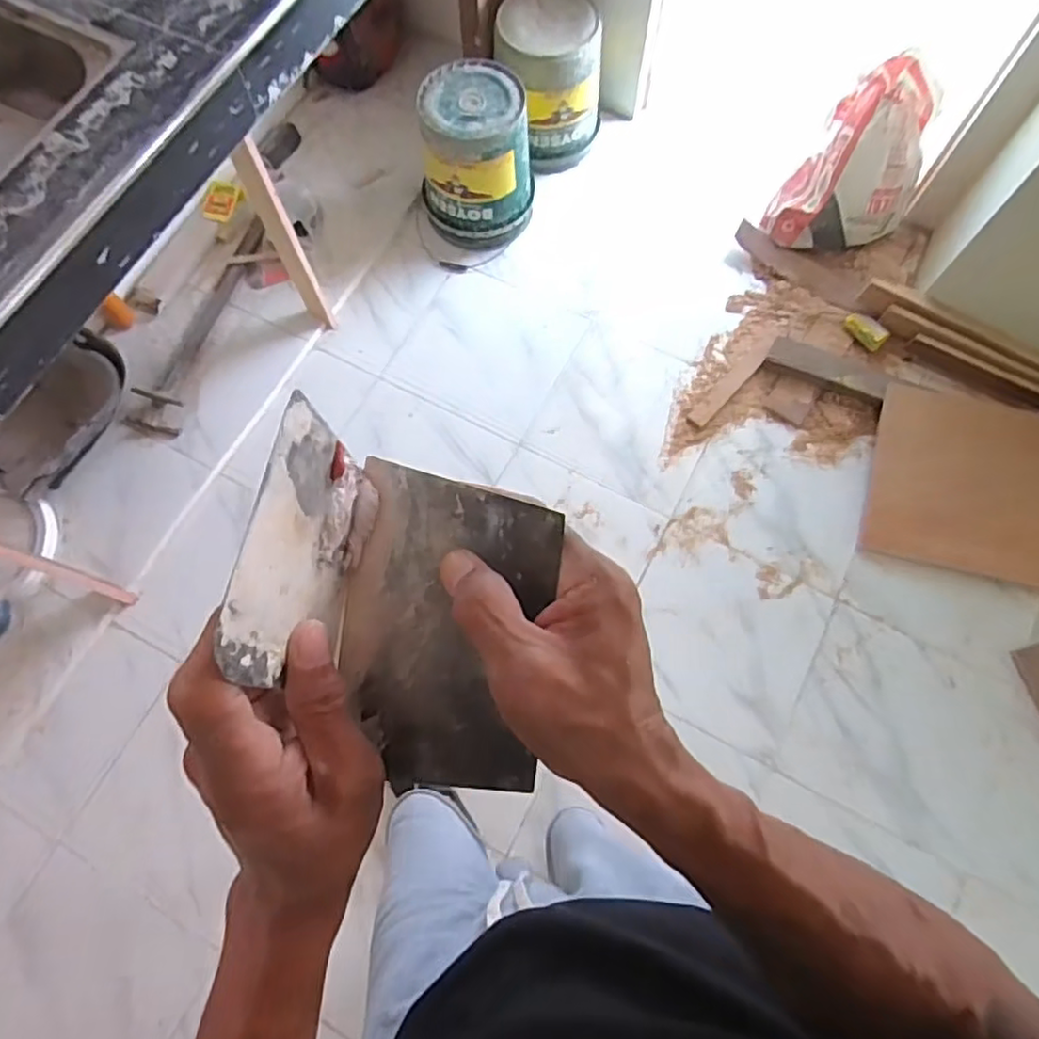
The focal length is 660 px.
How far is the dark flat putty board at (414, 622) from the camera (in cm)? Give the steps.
Edge pixels: (435, 474), (397, 794)
True size ≈ 13.8 cm
Size in pixels = √((435 − 397)² + (794 − 474)²) = 322 px
Depth = focal length × true size / size in pixels = 660 × 13.8 / 322 = 28.3 cm
